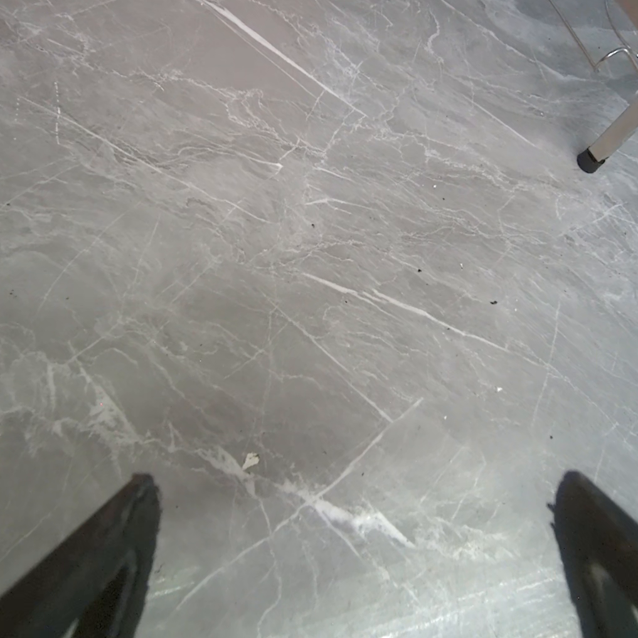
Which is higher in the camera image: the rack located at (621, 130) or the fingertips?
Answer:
the rack located at (621, 130)
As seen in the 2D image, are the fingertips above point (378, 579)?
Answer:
yes
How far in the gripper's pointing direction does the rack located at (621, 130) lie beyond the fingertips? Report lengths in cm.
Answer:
21.9
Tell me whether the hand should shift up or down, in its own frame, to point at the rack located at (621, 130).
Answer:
up
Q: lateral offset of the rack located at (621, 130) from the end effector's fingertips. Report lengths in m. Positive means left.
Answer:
-0.170
